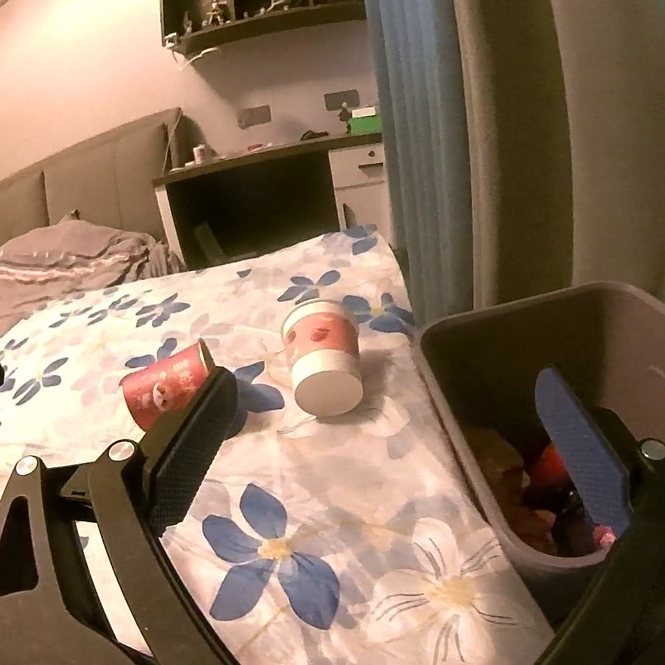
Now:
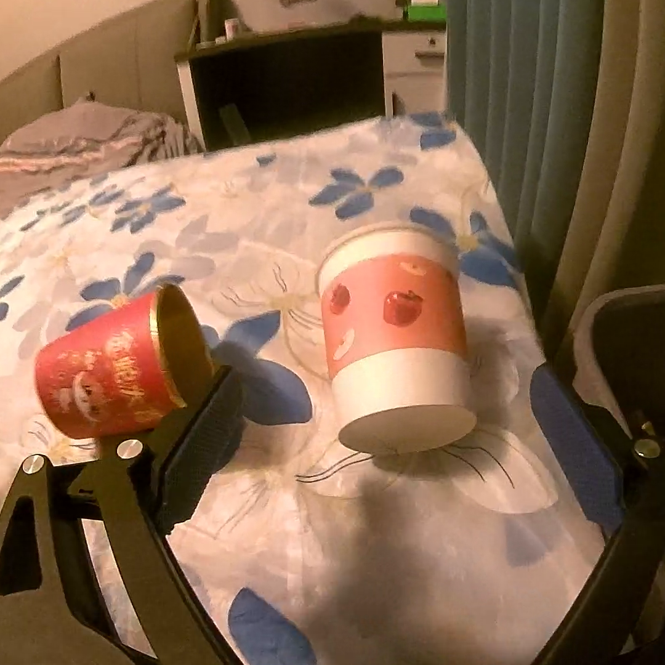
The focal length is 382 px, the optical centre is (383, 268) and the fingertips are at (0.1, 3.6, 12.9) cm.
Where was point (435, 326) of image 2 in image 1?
[335, 341]
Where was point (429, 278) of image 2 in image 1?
[333, 322]
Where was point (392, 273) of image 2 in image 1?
[315, 320]
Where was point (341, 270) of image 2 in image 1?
[292, 324]
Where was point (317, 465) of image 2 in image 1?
[287, 426]
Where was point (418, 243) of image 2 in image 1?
[331, 307]
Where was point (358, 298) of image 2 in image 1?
[299, 334]
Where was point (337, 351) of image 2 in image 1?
[291, 359]
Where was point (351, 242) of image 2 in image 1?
[297, 309]
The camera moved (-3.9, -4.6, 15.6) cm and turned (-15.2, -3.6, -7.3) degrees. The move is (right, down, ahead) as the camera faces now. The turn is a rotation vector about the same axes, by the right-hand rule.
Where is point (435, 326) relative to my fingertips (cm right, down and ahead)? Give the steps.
In image 1: (335, 341)
Lens distortion: small
With the camera's turn undone = (335, 341) rotated by (15.2, 3.6, 7.3) degrees = (357, 234)
Shift in y = 234 - 326 = -92 px
Pixels from centre = 234 - 268 = -34 px
Depth = (focal length * move down - pixels from centre * move ahead) / shift = (382 * (-4.6) - (-34) * 15.6) / (-92) = (-1757.2 - (-530.4)) / (-92) = -1226.8 / (-92) = 13.3 cm
Right of the camera = (x - centre x) * depth / focal length = (435 - 383) * 13.3 / 382 = 1.8 cm
Down from the camera = (y - centre y) * depth / focal length = (326 - 268) * 13.3 / 382 = 2.0 cm
Offset = (right, down, depth) - fingertips = (1.8, 2.0, 13.3) - (0.1, 3.6, 12.9) = (1.7, -1.6, 0.4) cm
If I closed now, would that point be between the fingertips? maybe
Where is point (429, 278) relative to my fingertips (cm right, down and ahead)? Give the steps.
In image 1: (333, 322)
Lens distortion: small
With the camera's turn undone = (333, 322) rotated by (15.2, 3.6, 7.3) degrees = (357, 215)
Shift in x = 357 - 429 = -72 px
Pixels from centre = 357 - 383 = -26 px
Depth = (focal length * move right - pixels from centre * move ahead) / shift = (382 * (-3.9) - (-26) * 15.6) / (-72) = (-1489.8 - (-405.6)) / (-72) = -1084.2 / (-72) = 15.1 cm
Right of the camera = (x - centre x) * depth / focal length = (429 - 383) * 15.1 / 382 = 1.8 cm
Down from the camera = (y - centre y) * depth / focal length = (278 - 268) * 15.1 / 382 = 0.4 cm
Offset = (right, down, depth) - fingertips = (1.8, 0.4, 15.1) - (0.1, 3.6, 12.9) = (1.7, -3.2, 2.2) cm
If I closed now, would that point be between the fingertips? no
